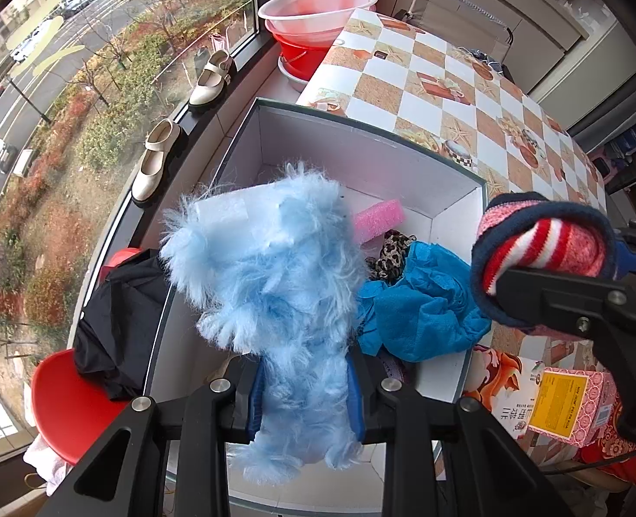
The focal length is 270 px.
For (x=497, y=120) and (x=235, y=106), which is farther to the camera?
(x=235, y=106)

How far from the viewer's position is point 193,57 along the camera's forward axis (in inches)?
65.90

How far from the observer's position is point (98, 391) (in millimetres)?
327

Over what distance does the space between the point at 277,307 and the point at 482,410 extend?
0.076 m

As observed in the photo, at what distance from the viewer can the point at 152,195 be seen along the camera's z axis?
0.587 meters

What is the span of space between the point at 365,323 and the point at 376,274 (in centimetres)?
4.6

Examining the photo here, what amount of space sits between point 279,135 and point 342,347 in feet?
0.626

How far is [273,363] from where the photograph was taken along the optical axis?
0.288 ft

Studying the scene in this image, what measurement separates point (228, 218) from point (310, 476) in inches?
8.74

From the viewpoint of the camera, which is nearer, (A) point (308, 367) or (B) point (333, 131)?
(A) point (308, 367)

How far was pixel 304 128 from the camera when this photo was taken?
0.660ft

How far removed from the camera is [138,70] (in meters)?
1.518

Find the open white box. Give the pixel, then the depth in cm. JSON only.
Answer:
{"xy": [369, 155], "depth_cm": 21.4}

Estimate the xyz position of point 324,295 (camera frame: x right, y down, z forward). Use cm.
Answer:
(0.2, 1.2, 9.0)

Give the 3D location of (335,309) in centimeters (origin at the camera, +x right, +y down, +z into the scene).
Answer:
(0.6, 1.8, 9.1)

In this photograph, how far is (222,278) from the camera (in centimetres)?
7.9

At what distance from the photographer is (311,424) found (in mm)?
89

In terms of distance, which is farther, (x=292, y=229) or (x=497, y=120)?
(x=497, y=120)
